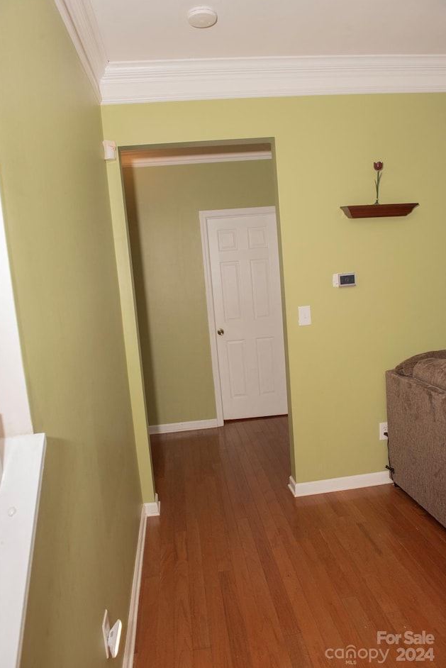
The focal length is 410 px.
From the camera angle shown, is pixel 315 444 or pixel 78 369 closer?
pixel 78 369

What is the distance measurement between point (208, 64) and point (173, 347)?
2458mm

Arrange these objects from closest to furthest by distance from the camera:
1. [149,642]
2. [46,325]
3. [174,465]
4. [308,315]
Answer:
[46,325] < [149,642] < [308,315] < [174,465]

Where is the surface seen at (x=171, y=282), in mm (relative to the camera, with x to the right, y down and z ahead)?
(-505, -502, 4034)

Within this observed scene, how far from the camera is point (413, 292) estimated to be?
8.86 ft

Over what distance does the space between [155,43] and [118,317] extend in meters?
1.42

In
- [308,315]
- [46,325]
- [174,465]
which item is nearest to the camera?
[46,325]

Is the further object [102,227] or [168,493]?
[168,493]

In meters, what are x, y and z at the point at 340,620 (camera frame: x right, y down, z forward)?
(0.50, 1.22, 1.76)

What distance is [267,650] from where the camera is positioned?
1.65m

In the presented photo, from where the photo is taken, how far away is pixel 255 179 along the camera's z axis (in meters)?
4.02

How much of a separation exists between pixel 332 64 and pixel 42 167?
2055 millimetres

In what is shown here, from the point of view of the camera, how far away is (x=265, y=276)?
4131 millimetres

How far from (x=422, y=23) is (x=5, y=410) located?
2.59m

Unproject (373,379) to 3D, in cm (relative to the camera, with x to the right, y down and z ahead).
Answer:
(100, 30, 275)

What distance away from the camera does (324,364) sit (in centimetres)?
269

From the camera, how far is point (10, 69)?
36.4 inches

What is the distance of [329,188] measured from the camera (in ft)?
8.35

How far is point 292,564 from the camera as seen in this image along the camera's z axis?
2134 mm

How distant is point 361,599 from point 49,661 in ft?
4.93

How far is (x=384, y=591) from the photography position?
190 centimetres

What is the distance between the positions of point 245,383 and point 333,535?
6.81 feet
